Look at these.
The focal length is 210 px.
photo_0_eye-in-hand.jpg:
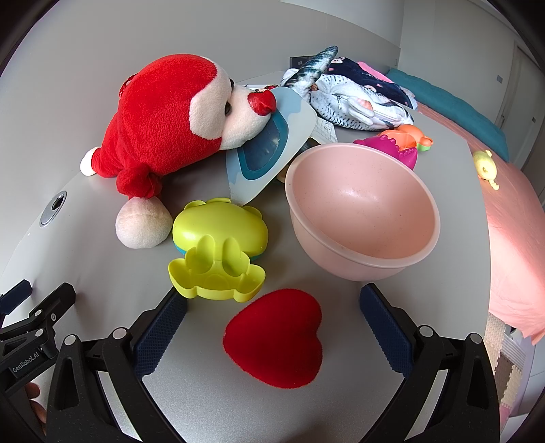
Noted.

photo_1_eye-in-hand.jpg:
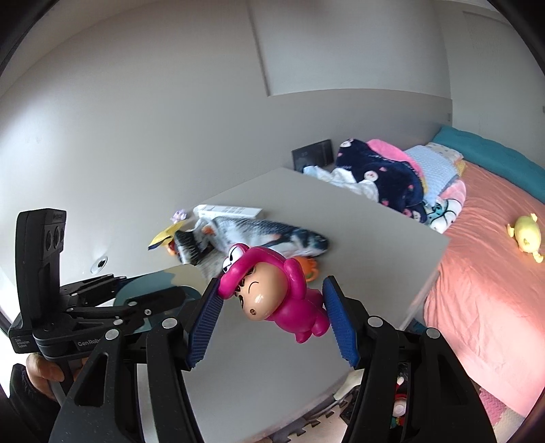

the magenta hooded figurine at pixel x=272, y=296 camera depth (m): 0.10
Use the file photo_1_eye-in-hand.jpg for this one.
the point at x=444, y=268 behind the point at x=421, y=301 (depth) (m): 0.31
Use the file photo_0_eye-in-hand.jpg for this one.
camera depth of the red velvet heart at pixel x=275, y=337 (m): 0.08
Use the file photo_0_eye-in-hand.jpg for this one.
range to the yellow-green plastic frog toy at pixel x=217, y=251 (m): 0.10
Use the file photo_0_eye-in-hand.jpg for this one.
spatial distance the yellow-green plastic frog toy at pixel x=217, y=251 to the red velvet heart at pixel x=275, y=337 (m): 0.05
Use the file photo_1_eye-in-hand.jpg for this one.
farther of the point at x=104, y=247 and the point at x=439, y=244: point at x=104, y=247
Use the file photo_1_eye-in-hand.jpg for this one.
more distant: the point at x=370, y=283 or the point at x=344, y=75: point at x=344, y=75
